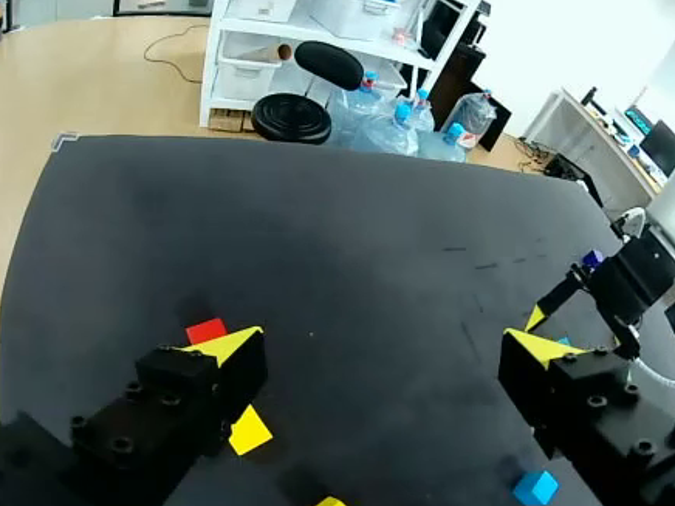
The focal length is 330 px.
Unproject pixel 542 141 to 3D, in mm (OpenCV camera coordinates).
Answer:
(1914, -1019, 2486)

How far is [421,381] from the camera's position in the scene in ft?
0.96

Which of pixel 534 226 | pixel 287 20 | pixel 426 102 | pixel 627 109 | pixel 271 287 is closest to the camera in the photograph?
pixel 271 287

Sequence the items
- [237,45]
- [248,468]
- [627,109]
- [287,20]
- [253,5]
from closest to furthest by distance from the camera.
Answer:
[248,468] < [253,5] < [287,20] < [237,45] < [627,109]

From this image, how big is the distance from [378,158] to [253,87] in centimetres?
116.2

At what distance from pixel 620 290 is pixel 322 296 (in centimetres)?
29.0

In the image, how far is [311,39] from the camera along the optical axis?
119.1cm

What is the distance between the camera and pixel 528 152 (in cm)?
241.9

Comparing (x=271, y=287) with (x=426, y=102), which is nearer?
(x=271, y=287)

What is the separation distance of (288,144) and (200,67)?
6.098 ft

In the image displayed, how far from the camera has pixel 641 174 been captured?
1510 millimetres

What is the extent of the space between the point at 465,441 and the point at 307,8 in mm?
1742

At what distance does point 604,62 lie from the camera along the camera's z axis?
1.73m

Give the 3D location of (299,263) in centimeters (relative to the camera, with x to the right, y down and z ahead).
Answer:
(-3.9, 1.1, 33.3)

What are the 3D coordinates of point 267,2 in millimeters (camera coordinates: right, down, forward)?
(-331, -999, 1019)

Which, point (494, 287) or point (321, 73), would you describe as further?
point (321, 73)

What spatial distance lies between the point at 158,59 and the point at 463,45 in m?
1.95

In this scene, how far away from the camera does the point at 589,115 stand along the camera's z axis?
175.5cm

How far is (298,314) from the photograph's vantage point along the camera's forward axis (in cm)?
30.1

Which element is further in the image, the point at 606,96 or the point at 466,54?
the point at 606,96

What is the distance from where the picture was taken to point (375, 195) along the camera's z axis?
0.42 metres

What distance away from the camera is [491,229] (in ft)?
1.52

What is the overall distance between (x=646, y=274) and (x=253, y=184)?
1.417 ft
